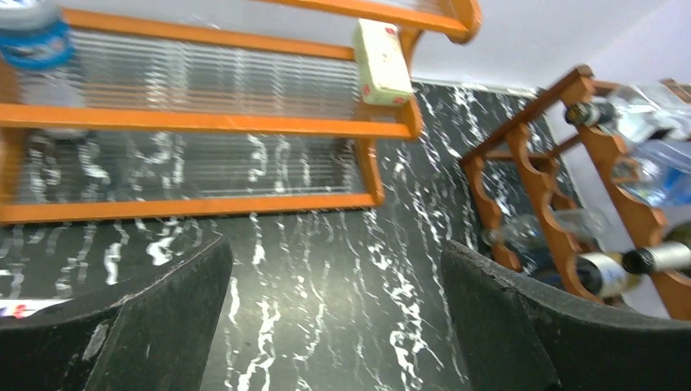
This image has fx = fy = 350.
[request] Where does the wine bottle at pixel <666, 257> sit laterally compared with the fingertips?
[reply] 352 millimetres to the right
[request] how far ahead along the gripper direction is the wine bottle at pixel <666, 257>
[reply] Approx. 108 millimetres
